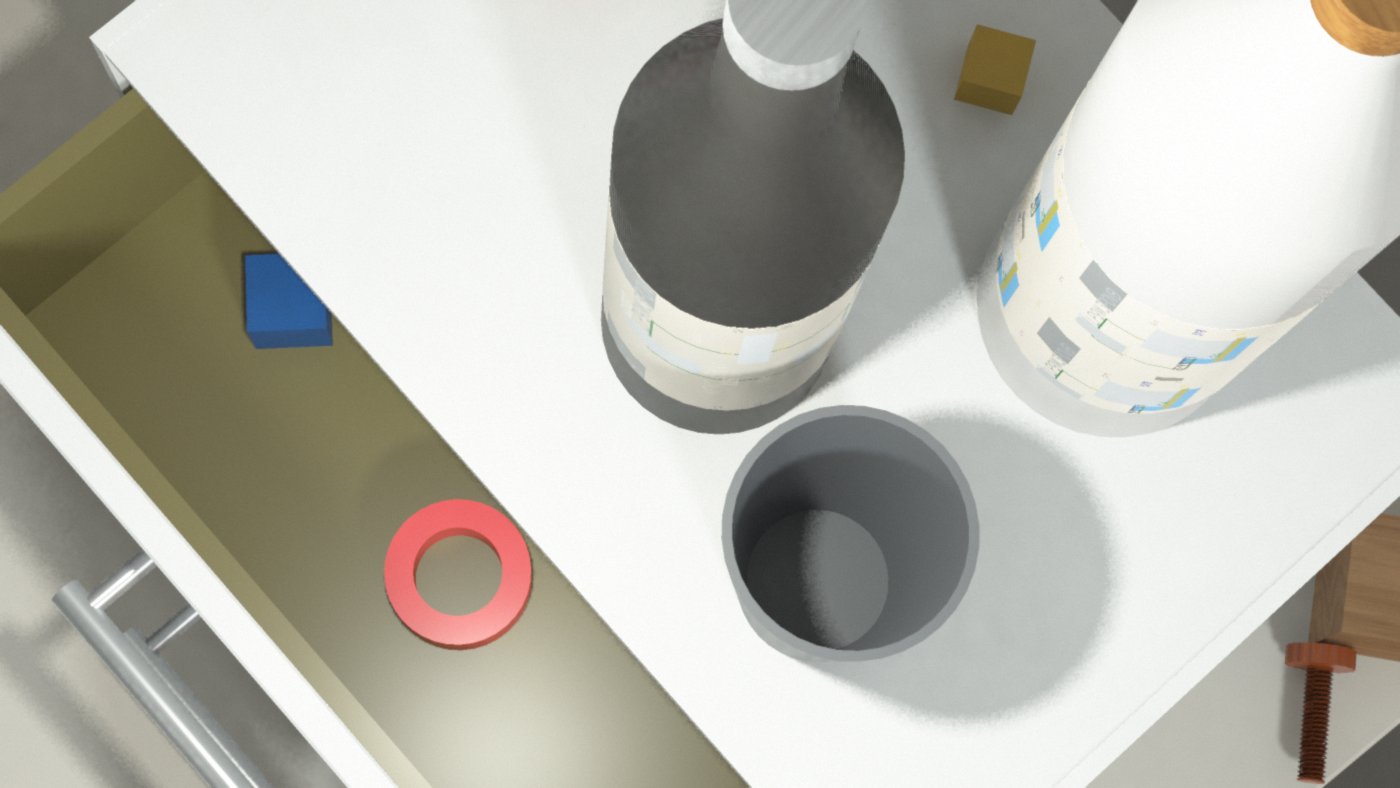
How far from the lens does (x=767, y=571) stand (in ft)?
2.819

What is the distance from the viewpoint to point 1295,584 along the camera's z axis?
871 mm

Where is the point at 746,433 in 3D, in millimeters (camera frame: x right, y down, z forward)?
(15, 13, 872)

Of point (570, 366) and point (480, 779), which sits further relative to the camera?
point (480, 779)

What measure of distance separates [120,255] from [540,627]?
0.209m

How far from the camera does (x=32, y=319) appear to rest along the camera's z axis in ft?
3.276

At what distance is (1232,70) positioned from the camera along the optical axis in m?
0.625

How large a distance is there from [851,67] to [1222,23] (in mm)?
95

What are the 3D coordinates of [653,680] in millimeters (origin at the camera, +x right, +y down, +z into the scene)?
(-17, 104, 983)

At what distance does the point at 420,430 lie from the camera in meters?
0.997

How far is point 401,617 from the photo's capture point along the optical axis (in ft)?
3.163

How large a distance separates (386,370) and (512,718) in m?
0.168

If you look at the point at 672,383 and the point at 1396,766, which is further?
the point at 1396,766

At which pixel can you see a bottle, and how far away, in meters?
[745, 210], 0.662 meters

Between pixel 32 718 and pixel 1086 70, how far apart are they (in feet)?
1.679

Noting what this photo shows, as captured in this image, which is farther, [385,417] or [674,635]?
[385,417]

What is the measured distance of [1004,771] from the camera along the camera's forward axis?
33.63 inches

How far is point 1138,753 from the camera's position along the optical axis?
112.8 centimetres
